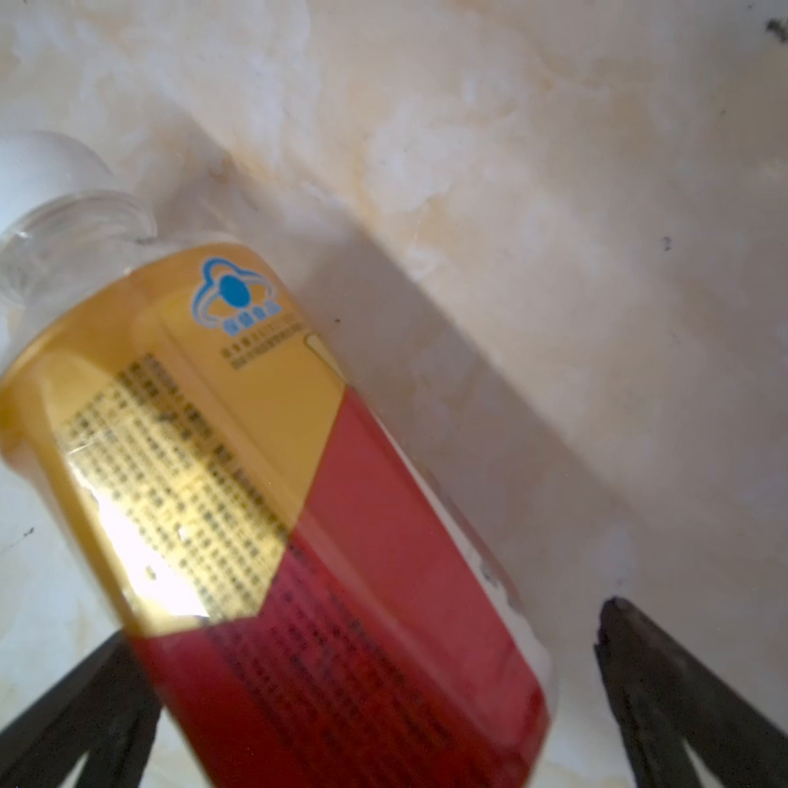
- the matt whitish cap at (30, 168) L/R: left
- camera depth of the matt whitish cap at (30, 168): 8 centimeters
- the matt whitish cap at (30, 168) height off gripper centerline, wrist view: up by 8 centimeters
